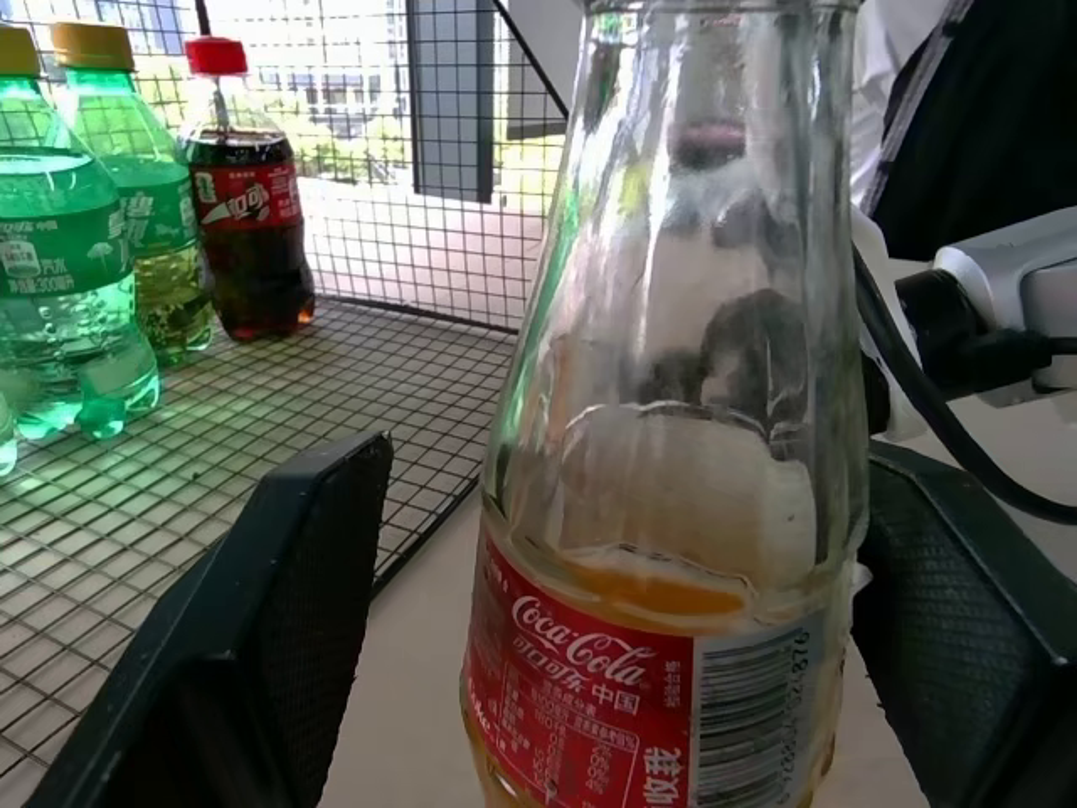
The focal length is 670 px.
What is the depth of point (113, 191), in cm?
27.5
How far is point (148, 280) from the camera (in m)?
0.328
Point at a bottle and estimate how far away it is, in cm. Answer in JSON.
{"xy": [241, 160], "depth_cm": 34.6}
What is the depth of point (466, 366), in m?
0.373
